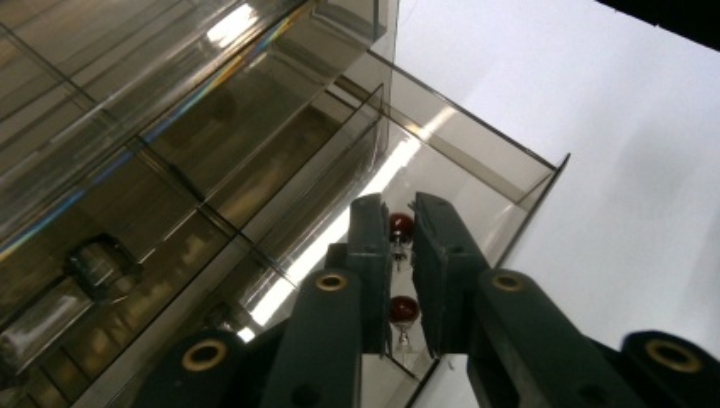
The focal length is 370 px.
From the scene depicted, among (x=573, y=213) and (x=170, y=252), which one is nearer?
(x=170, y=252)

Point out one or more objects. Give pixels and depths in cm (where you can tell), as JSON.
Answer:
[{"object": "metal pin", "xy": [403, 226], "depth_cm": 9.7}, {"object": "pulled-out drawer", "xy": [484, 170]}]

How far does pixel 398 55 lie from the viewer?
213 millimetres

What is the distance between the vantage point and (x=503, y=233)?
6.53 inches

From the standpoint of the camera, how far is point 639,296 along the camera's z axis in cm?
15.3

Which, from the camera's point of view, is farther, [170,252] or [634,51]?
[634,51]

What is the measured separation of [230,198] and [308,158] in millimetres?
30

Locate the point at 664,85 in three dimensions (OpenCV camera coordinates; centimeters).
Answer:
(16.7, -6.5, 20.1)

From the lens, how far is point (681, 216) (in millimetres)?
168

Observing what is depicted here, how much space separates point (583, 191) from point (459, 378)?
0.11m

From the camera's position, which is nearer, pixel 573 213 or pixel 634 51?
pixel 573 213

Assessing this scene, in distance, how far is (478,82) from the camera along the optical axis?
0.20 metres

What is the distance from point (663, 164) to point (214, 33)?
20.8cm

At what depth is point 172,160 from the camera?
7.8 centimetres

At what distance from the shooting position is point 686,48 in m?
0.21

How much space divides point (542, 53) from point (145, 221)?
222mm

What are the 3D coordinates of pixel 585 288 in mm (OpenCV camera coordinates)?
(95, 35, 155)

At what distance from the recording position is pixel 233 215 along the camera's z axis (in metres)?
0.11
